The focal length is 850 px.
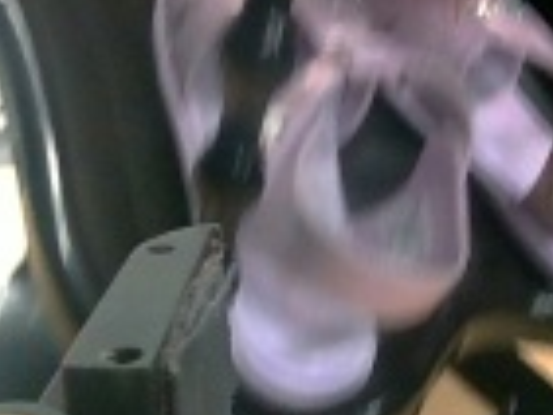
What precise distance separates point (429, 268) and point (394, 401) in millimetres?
46

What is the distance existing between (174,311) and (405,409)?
17.9cm

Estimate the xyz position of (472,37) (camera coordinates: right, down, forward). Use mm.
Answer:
(73, -62, 317)

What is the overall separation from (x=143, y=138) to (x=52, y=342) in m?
0.137

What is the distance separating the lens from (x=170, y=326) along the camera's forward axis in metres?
0.085

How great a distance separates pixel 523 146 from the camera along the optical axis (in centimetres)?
34.6

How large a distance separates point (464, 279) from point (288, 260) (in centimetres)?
10.7

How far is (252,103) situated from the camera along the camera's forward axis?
18.2 cm

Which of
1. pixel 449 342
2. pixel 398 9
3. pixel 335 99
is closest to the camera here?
pixel 335 99

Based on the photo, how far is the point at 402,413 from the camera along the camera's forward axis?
0.249 metres

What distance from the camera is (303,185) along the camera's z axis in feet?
0.683

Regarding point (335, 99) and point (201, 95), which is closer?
point (335, 99)

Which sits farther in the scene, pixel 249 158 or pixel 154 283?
pixel 249 158

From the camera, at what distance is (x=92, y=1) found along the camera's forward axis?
11.62 inches

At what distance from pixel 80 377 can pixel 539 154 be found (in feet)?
0.973

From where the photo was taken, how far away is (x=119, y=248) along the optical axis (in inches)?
9.73

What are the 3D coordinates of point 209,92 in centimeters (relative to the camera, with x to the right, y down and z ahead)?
(-2.0, -3.5, 27.5)

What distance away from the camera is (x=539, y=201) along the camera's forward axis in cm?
32.0

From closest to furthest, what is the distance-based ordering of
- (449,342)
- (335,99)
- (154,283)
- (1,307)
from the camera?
(154,283) → (335,99) → (449,342) → (1,307)

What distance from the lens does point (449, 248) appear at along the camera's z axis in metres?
0.238

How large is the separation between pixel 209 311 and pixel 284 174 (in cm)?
11.5

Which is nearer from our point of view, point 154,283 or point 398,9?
point 154,283

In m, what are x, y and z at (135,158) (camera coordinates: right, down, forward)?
(-0.043, -0.014, 0.270)
